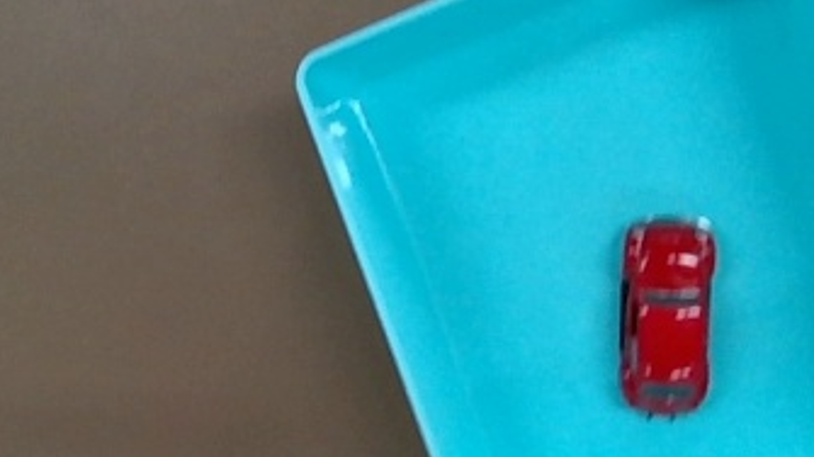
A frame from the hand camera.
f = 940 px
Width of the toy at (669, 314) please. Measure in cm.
I'd estimate 4.3 centimetres.
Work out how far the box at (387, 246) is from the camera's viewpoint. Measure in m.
0.509 metres or so.
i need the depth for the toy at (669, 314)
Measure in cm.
It's 48.6 centimetres away.
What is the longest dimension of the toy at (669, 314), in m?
Approximately 0.104 metres.
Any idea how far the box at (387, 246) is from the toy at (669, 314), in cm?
Close to 15.0 centimetres.
